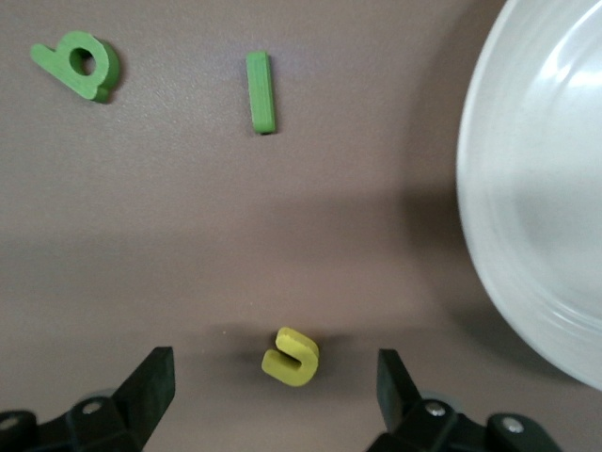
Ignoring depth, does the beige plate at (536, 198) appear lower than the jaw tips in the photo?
no
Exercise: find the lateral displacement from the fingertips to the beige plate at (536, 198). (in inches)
right: 4.2
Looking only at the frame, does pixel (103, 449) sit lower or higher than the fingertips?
lower
